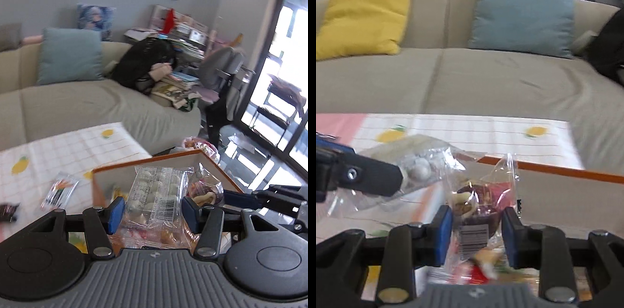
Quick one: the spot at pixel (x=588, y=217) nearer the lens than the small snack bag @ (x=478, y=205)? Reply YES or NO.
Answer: NO
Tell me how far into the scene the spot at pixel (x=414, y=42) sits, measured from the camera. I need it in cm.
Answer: 125.1
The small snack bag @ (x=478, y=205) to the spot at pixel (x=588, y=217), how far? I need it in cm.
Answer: 31.5
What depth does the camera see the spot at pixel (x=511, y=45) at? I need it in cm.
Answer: 112.9
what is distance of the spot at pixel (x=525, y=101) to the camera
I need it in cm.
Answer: 77.6
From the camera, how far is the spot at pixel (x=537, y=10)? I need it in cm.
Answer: 109.1
